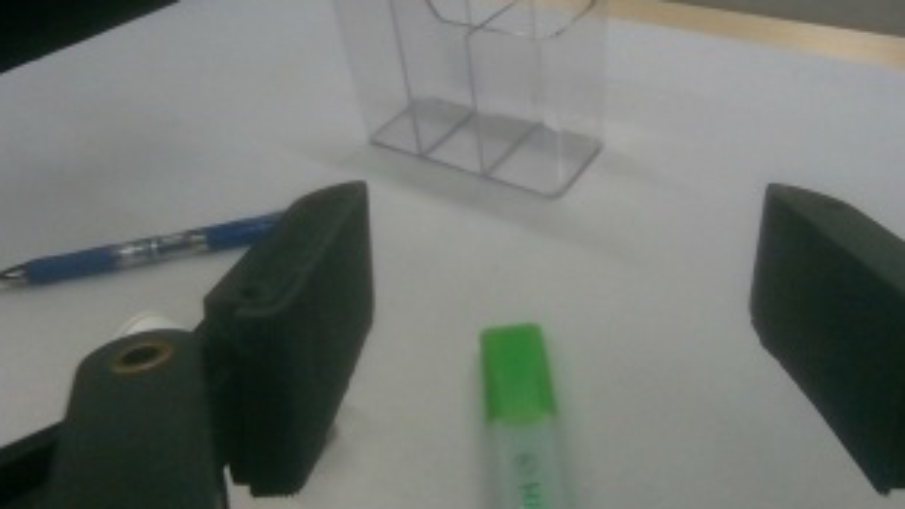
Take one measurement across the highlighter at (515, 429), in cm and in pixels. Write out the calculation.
Physical span ≈ 2.2 cm
Endpoints: (486, 432), (556, 425)
Apparent span = √((556 - 486)² + (432 - 425)²) = 70 px
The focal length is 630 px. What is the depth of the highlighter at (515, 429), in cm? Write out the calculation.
Depth = focal length · physical span / apparent span = 630 · 2.2 / 70 = 19.8 cm
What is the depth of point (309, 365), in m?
0.07
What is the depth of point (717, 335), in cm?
24.1
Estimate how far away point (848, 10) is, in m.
2.05
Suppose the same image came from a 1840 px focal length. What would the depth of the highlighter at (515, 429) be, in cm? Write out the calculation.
Depth = focal length · physical span / apparent span = 1840 · 2.2 / 70 = 57.8 cm
